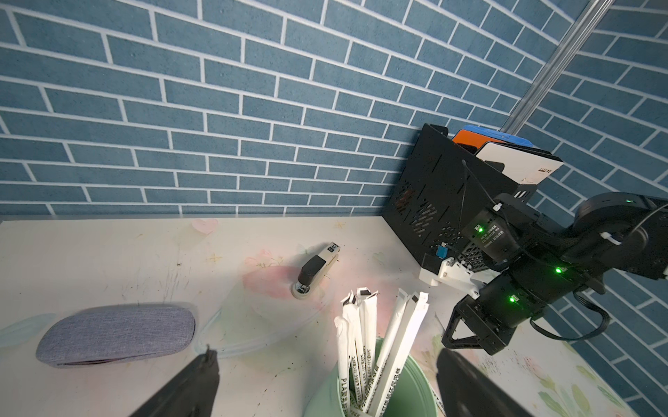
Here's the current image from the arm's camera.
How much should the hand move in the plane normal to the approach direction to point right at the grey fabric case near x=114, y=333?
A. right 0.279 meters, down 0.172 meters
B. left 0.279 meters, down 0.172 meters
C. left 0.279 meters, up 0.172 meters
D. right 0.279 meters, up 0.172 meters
B. left 0.279 meters, down 0.172 meters

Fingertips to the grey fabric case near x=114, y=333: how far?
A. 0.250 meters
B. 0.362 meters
B. 0.362 meters

